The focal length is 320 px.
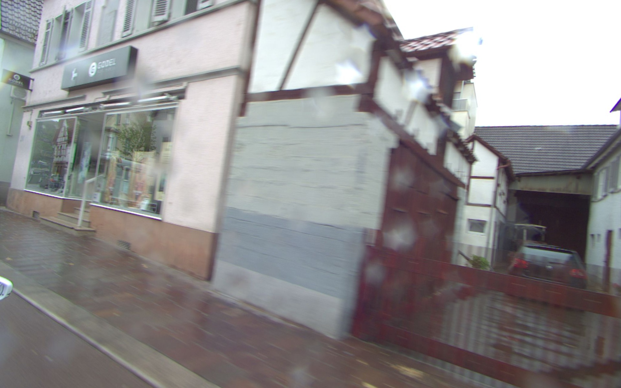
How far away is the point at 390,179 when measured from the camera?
454cm

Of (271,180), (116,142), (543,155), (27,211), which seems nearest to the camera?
(271,180)

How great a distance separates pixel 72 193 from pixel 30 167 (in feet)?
4.83

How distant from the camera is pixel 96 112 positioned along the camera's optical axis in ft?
25.8

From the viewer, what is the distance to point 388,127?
4349 millimetres

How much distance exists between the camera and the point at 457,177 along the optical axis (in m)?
8.09

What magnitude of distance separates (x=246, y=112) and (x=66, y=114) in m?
7.82

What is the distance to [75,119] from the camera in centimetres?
875

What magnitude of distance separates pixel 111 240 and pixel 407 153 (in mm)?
6383

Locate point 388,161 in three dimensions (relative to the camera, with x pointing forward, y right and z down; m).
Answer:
(4.46, 1.07, -0.56)

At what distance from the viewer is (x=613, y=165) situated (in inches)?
499

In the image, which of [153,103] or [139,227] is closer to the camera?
[139,227]

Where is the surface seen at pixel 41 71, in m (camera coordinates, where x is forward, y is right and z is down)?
(10.42, -8.82, -4.11)

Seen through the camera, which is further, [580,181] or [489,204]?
[580,181]

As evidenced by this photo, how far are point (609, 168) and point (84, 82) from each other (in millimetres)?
18869

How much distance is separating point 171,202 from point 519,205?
69.2ft

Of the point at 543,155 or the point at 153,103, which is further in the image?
the point at 543,155

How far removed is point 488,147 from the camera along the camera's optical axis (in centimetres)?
1413

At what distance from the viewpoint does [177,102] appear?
20.8 ft

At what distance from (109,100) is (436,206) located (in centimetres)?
799

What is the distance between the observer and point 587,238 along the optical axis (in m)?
18.2

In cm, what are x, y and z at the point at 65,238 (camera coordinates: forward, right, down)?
(689, -533, 74)

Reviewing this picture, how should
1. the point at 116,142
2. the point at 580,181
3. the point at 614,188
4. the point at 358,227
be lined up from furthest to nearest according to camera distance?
the point at 580,181 > the point at 614,188 > the point at 116,142 > the point at 358,227
